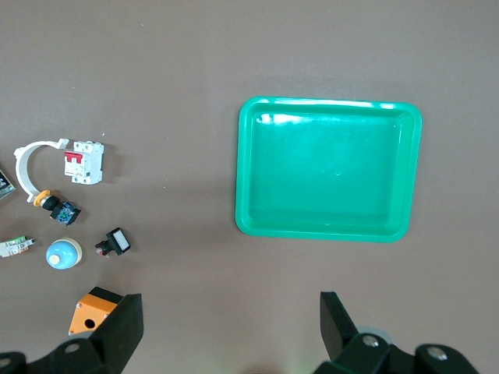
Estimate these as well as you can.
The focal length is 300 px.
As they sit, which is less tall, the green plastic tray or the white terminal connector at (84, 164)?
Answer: the green plastic tray
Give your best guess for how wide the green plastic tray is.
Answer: 13.1 inches
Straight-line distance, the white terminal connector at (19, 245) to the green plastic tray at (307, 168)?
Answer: 23.8 inches
